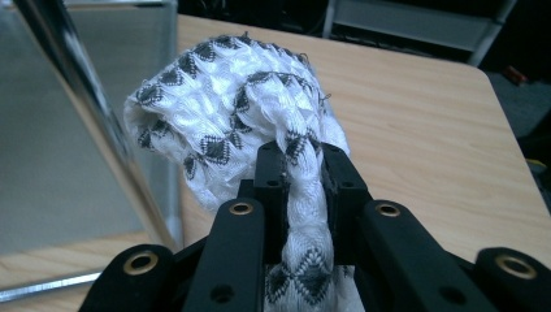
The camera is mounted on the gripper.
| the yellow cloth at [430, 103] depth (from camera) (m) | Not visible. |
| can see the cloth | True. |
